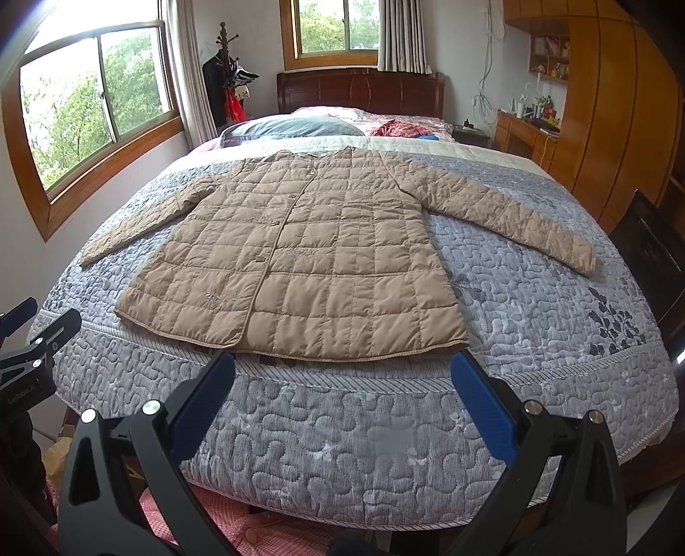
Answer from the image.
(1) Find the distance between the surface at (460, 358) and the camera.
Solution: about 0.102 meters
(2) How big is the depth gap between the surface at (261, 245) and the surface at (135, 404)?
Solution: about 0.153 meters
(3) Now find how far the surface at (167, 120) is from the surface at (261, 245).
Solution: about 2.095 meters
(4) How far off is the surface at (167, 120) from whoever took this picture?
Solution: about 1.445 meters
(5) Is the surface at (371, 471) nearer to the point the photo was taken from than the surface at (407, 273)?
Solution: yes
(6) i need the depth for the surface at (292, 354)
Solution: about 0.247 meters
